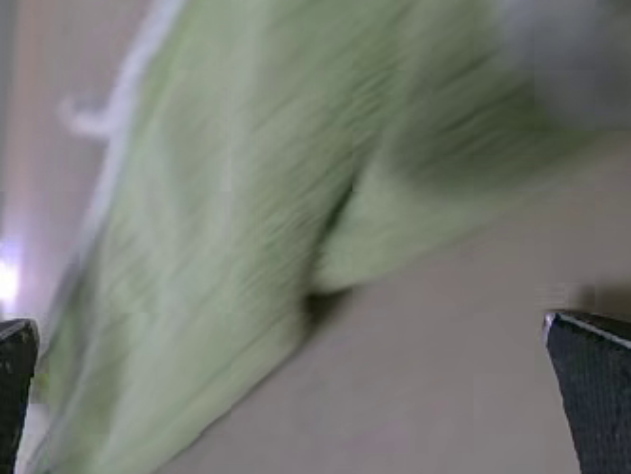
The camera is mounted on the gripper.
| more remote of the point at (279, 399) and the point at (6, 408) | The point at (279, 399) |
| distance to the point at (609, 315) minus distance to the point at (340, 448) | -6 cm |
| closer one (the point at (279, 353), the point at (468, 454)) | The point at (468, 454) |
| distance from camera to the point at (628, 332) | 9 cm |
